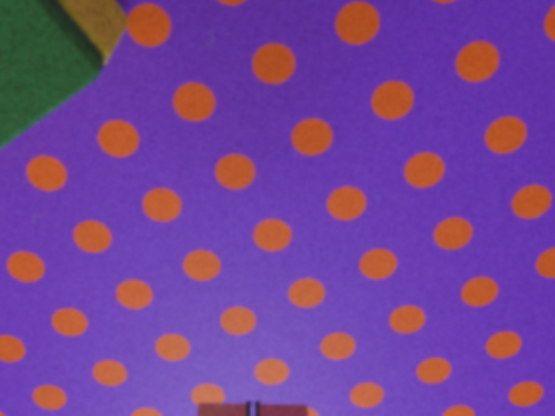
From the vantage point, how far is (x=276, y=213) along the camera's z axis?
161 mm

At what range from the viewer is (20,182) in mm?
154

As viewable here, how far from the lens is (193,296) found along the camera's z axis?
0.17 m

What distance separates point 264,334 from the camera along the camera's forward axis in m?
0.18

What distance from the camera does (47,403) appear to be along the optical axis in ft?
0.62

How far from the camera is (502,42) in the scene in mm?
141

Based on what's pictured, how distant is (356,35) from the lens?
0.14 meters

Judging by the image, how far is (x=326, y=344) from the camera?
18.2 centimetres
